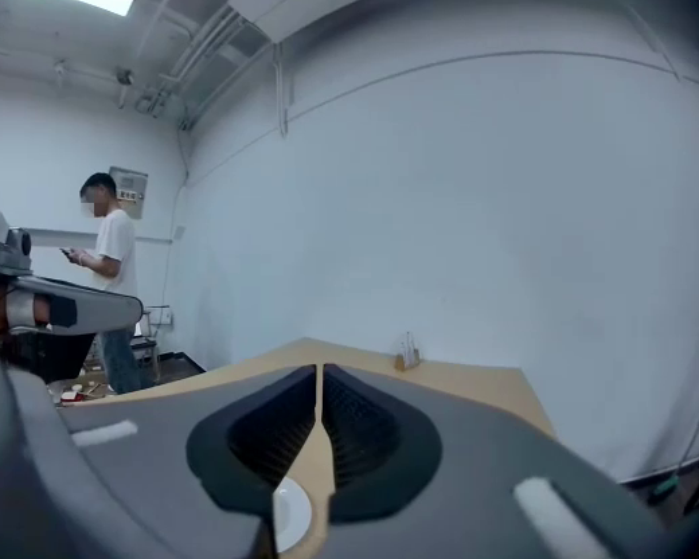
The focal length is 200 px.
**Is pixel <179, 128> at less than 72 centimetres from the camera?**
no

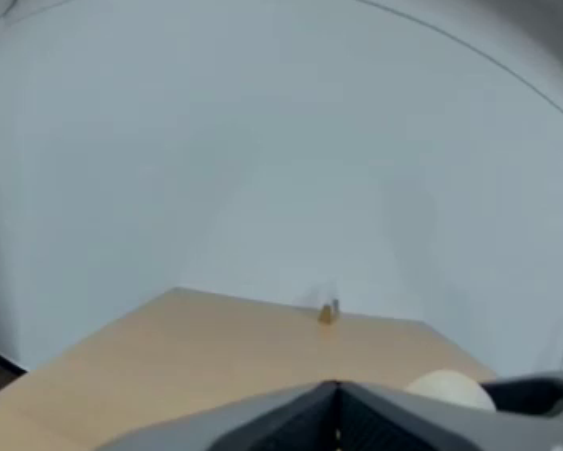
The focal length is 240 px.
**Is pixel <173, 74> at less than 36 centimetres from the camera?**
no

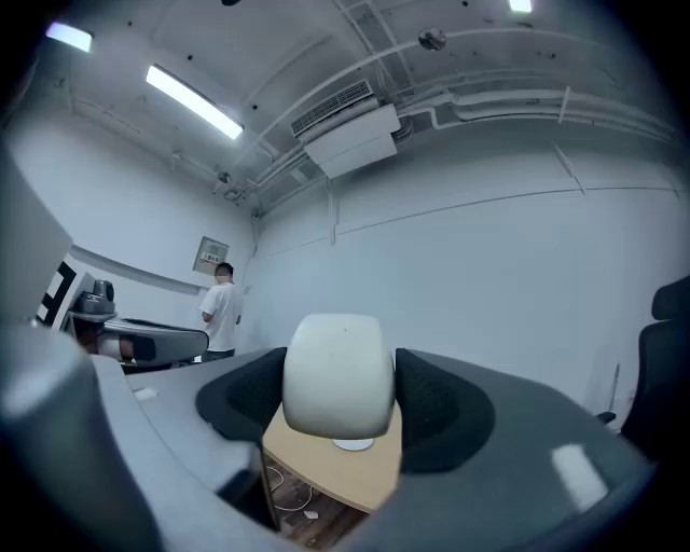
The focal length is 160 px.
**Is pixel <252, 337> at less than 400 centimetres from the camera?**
yes

